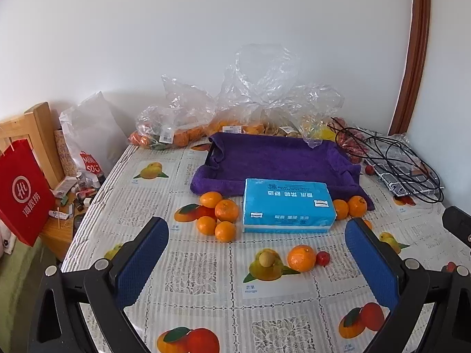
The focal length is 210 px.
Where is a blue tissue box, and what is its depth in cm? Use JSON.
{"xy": [275, 205], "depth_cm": 33.2}
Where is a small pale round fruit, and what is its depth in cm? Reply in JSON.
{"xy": [267, 258], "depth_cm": 29.4}
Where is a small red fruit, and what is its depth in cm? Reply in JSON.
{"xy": [323, 257], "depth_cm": 29.9}
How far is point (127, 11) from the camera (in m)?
0.446
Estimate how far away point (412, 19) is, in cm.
50.5
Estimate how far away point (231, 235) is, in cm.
32.2
